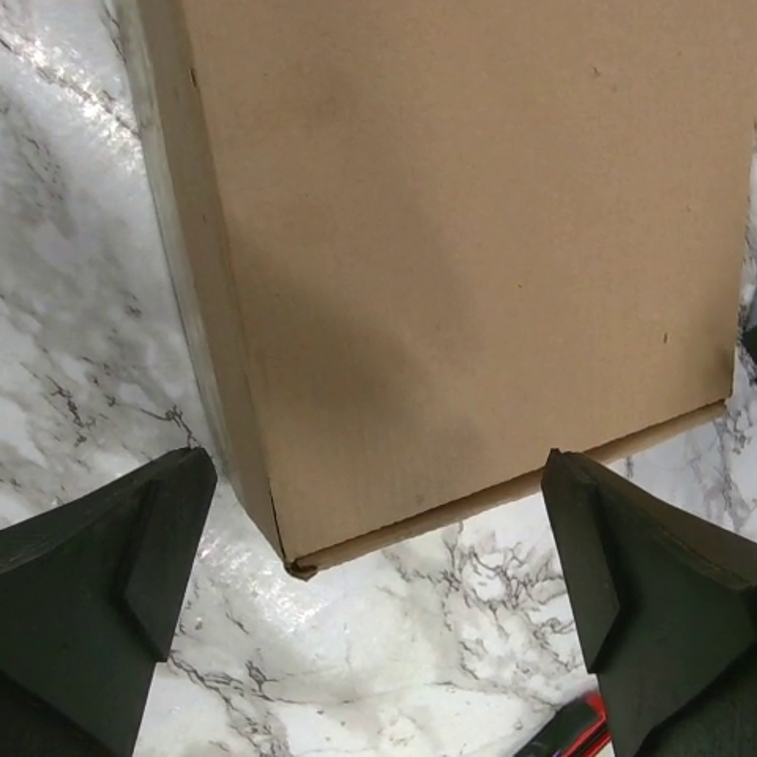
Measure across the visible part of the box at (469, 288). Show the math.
Real span ~ 19.5 cm
Opposite edges: (175, 288), (738, 288)
Apparent span = 738 - 175 = 563 px
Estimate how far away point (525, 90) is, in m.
0.162
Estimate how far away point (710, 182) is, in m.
0.203
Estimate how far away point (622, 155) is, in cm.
18.3
